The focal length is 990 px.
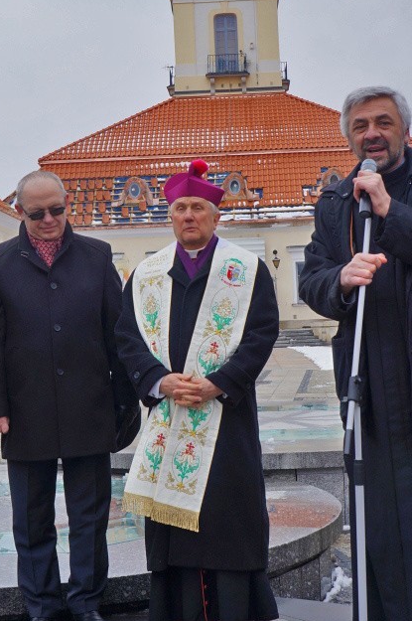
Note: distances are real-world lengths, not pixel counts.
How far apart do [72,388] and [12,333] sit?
357mm

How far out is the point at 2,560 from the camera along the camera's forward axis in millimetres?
4623

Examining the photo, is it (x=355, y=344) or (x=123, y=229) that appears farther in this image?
(x=123, y=229)

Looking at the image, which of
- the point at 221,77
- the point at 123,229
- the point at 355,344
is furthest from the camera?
the point at 221,77

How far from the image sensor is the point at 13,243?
432 centimetres

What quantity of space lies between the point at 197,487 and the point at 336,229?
3.89 feet

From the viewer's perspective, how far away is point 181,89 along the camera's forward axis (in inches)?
1566

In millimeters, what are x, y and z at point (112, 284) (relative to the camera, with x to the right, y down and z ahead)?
(-415, -115, 4402)

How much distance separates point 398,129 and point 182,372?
1365 mm

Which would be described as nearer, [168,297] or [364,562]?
[364,562]

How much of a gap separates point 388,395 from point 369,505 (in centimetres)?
37

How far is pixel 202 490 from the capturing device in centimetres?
393

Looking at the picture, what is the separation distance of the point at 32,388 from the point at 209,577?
3.52ft

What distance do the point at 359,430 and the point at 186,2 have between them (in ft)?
129

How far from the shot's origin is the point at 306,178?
34215 millimetres

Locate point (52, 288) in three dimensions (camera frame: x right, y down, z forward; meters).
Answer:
(-0.66, -0.09, 4.27)

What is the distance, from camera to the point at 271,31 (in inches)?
1584

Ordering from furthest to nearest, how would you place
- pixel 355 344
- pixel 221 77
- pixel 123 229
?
pixel 221 77 → pixel 123 229 → pixel 355 344

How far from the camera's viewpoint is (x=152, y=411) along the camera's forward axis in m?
4.11

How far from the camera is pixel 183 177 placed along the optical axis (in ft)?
13.3

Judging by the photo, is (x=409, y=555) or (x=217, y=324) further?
(x=217, y=324)

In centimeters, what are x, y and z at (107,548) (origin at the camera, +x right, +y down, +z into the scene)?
(-45, 109, 460)

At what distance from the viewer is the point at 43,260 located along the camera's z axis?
4.30m
